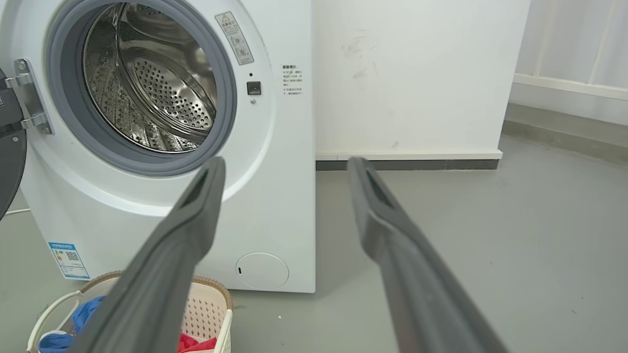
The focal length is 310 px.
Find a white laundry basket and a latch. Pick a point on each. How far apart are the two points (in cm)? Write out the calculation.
White laundry basket: pixel (209, 307), depth ~ 58.9 cm
Latch: pixel (20, 83), depth ~ 53.2 cm
Difference in the image plane ~ 52.2 cm
Depth difference = 58.9 - 53.2 = 5.7 cm
Total distance = sqrt(difference in the image plane**2 + depth difference**2) = sqrt(52.2**2 + 5.7**2) = 52.5 cm
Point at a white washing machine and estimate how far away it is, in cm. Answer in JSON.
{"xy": [116, 65], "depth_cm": 87.3}
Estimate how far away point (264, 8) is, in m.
0.437
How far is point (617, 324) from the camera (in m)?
0.579
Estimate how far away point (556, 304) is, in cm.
63.7
